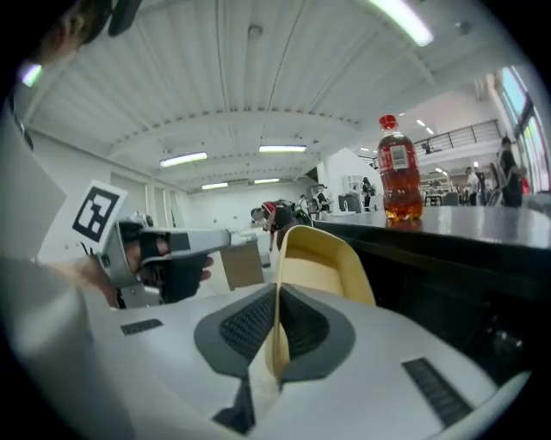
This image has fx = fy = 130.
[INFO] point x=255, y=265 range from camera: 1.481 meters.
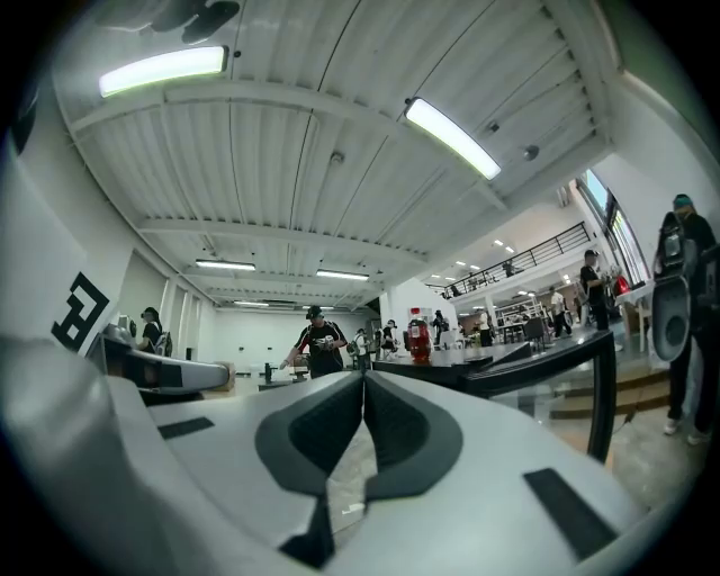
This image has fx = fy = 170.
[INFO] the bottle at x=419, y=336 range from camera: 0.482 meters.
